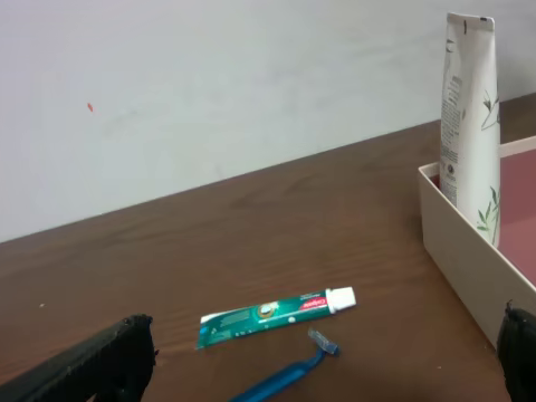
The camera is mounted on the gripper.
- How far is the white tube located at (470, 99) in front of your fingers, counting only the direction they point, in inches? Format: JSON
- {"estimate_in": 6.7}
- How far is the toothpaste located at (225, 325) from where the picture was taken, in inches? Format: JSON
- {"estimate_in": 12.7}
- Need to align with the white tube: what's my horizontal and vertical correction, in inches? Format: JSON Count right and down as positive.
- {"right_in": 3.9, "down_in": -1.1}
